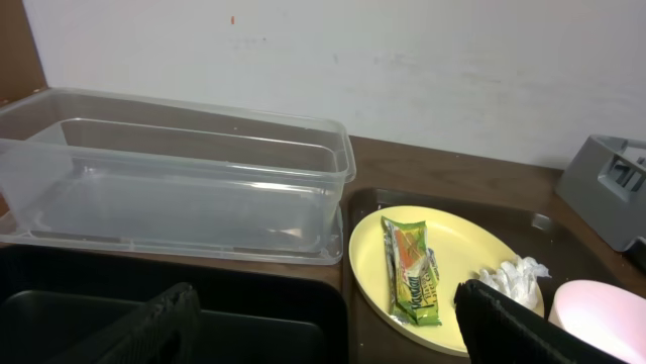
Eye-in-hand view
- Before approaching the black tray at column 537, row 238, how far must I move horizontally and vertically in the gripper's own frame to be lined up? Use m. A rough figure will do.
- 0.27 meters to the right, 0.18 meters down.
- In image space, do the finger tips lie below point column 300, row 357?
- No.
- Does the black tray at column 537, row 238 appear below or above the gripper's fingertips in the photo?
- Above.
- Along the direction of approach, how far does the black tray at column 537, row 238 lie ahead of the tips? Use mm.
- 274 millimeters.
